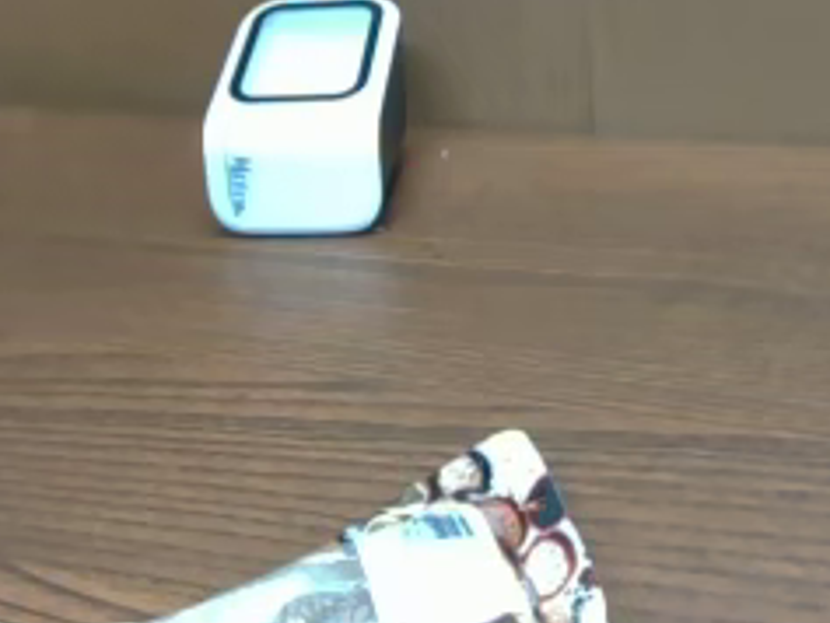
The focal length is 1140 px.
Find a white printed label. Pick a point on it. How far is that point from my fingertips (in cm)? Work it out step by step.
Where the fingertips would meet: pixel (414, 601), depth: about 9.5 cm
White printed label: pixel (439, 572), depth: about 30.9 cm
Ahead = object depth - fingertip depth = 30.9 - 9.5 = 21.4 cm
Right of the fingertips: about 0.6 cm
Down from the fingertips: about 7.1 cm
Total distance = sqrt(ahead^2 + right^2 + down^2) = sqrt(21.4^2 + 0.6^2 + 7.1^2) = 22.6 cm
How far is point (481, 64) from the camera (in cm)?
66.2
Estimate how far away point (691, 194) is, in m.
0.57
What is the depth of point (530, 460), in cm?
35.2
